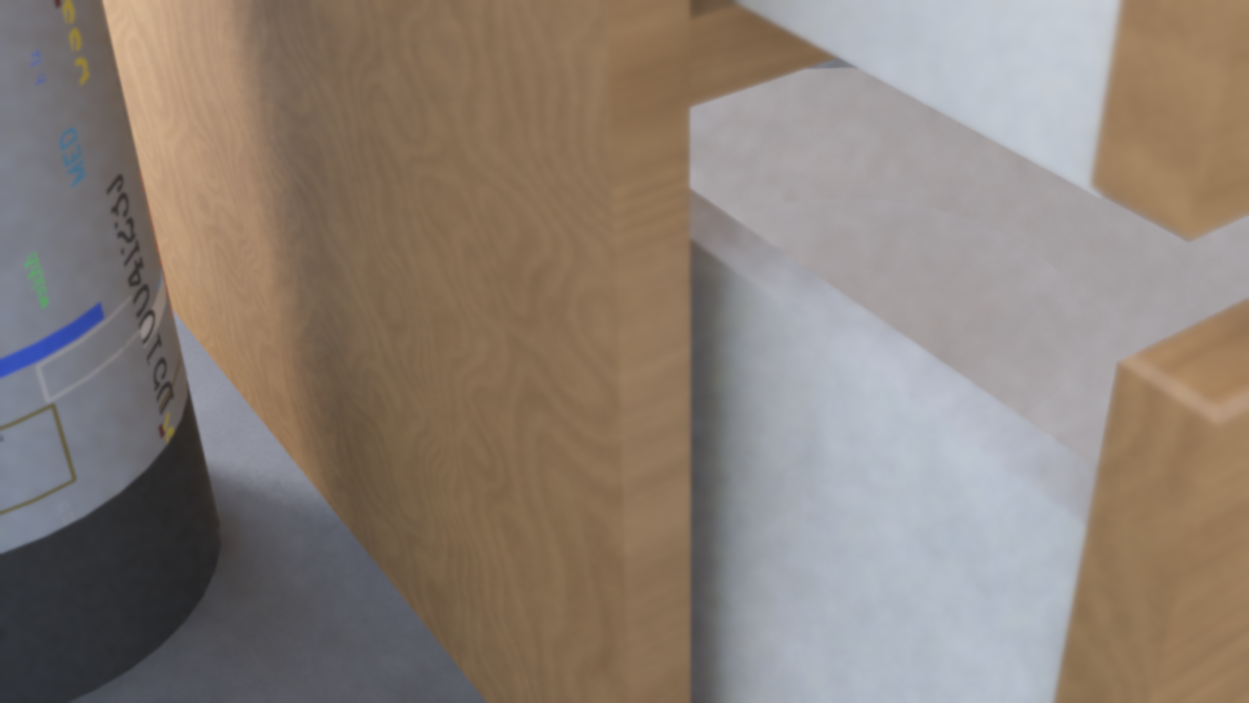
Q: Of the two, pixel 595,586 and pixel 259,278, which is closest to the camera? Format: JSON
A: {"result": "pixel 595,586"}
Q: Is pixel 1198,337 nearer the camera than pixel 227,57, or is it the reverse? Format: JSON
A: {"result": "pixel 1198,337"}
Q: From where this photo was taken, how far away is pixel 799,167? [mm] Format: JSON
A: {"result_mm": 425}
